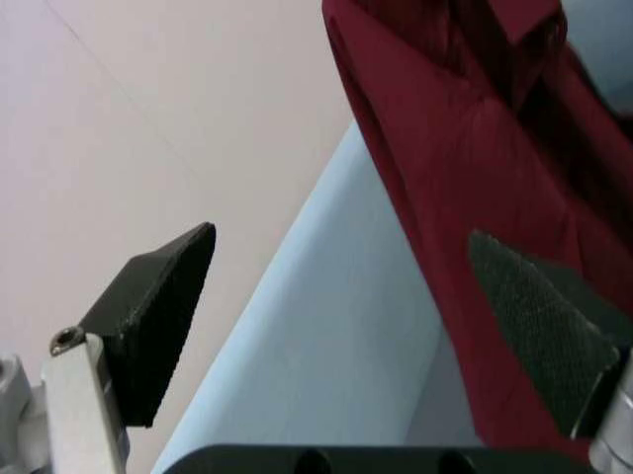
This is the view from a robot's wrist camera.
For my depth test, please say which of the surface at (50,296) and the surface at (289,172) is the farther object.
a. the surface at (289,172) b. the surface at (50,296)
Answer:
a
Find the distance between the surface at (279,46) and the camera.
a. 38.9 cm b. 84.6 cm
Answer:
b
Say how far the surface at (279,46) is from the surface at (50,296).
a. 289.1 cm b. 65.4 cm c. 137.5 cm d. 31.1 cm
Answer:
b
What depth would a depth sensor at the camera report for the surface at (215,117)?
a. 120.4 cm b. 75.6 cm
Answer:
b
Would you say the surface at (112,147) is behind the surface at (292,35), depth-wise, from the camera's view?
a. Yes b. No
Answer:
b
